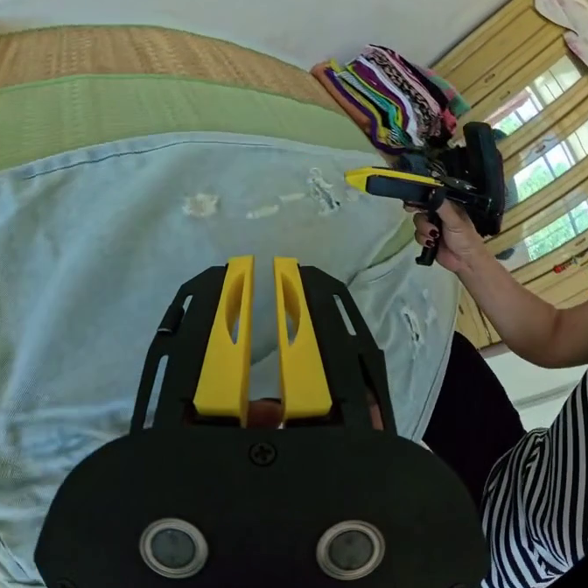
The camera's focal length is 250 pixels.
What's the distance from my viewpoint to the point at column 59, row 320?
approx. 13.8 cm
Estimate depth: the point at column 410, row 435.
approx. 34.4 cm
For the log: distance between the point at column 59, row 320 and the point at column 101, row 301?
approx. 4.0 cm
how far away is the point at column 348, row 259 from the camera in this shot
approx. 40.0 cm
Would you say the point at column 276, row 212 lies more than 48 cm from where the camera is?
no
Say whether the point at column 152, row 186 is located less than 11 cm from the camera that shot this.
no
